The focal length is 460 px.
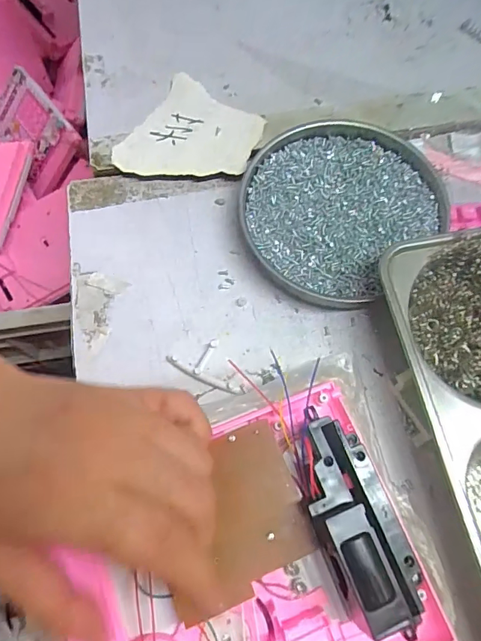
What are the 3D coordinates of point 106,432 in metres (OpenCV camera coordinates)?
(-0.053, 0.044, 0.183)

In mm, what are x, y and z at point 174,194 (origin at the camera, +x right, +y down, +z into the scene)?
(-49, -93, 341)

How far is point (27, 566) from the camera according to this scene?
0.17m

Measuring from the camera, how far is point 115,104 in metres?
0.37

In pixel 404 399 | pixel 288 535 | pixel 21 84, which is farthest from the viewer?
pixel 21 84

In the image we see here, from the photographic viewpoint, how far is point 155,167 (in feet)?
1.10

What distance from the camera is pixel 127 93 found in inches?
14.43

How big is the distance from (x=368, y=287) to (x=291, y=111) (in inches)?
6.25

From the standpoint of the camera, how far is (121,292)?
31.2 centimetres

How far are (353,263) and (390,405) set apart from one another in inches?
3.77

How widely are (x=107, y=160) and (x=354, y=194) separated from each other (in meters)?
0.18

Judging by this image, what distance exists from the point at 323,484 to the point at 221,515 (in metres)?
0.05

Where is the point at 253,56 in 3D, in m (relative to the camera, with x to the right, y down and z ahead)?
(0.010, -0.211, 0.368)

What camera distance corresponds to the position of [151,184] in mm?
340

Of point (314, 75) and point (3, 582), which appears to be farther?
point (314, 75)

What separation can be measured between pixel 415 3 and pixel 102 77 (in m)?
0.27

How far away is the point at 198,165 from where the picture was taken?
0.33 meters

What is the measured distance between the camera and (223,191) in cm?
33.9

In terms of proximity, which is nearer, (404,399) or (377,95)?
(404,399)

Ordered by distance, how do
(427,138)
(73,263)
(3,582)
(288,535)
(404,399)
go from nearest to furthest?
1. (3,582)
2. (288,535)
3. (404,399)
4. (73,263)
5. (427,138)

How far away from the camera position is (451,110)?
355mm

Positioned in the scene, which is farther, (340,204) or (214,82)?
(214,82)
